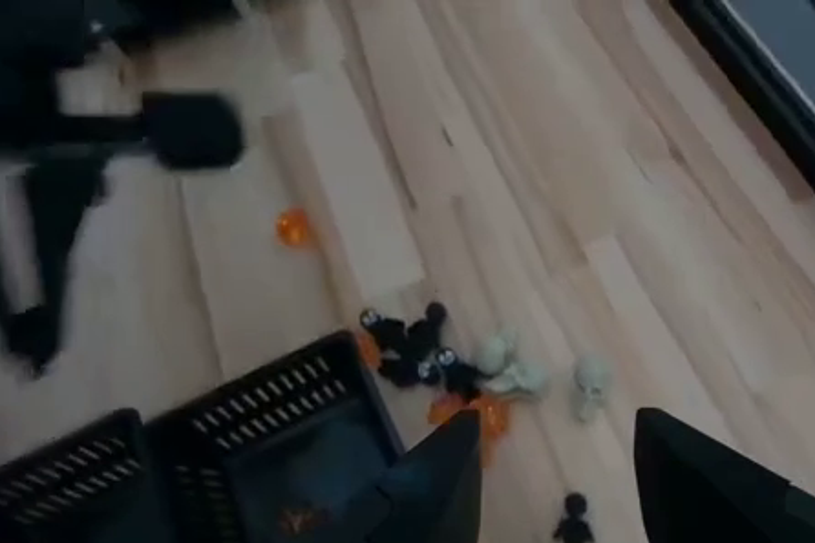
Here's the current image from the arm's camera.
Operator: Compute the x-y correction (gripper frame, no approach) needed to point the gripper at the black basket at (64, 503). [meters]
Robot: Left by 0.241 meters, then down by 0.139 meters
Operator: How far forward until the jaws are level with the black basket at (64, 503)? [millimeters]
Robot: 164 millimeters
